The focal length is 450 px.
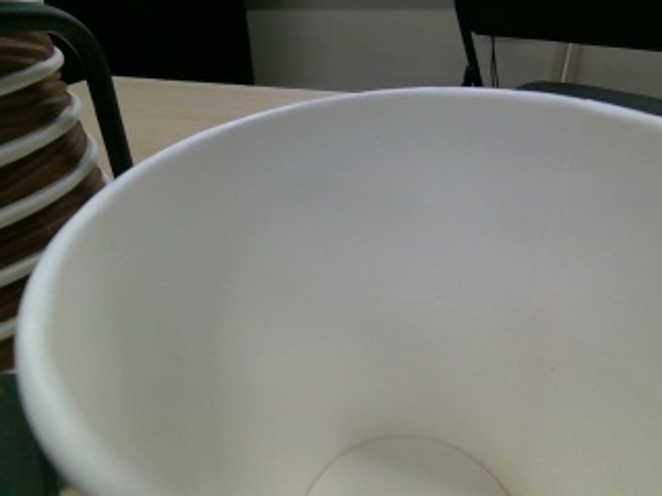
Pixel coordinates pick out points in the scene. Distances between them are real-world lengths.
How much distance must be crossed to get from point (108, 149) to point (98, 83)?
0.062ft

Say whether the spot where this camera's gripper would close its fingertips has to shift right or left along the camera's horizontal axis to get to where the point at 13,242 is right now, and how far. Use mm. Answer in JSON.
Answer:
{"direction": "left", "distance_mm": 93}

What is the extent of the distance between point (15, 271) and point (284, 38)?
68.91 inches

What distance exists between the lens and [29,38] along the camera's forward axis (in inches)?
4.42

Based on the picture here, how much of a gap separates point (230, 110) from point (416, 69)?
3.899 feet

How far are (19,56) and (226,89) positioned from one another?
446 millimetres

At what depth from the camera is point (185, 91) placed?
0.538 metres

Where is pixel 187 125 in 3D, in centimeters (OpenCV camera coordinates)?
(-13.8, -11.8, 43.6)

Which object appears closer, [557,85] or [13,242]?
[13,242]

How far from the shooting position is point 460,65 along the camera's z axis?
141.0 cm

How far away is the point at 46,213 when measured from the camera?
0.121 metres

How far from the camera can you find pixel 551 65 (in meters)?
1.243

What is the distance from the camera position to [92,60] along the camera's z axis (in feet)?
0.390

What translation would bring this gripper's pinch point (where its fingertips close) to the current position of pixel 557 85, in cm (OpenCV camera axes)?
(56.4, -42.2, 100.5)

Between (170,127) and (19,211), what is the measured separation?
1.131 ft

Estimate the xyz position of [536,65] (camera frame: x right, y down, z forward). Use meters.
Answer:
(0.592, -0.526, 1.265)

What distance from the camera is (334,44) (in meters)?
1.591

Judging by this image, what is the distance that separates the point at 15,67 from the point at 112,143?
1.18 inches

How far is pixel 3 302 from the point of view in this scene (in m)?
0.119

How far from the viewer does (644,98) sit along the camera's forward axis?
3.159 ft

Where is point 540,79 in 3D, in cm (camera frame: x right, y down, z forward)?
(60.9, -48.9, 127.6)
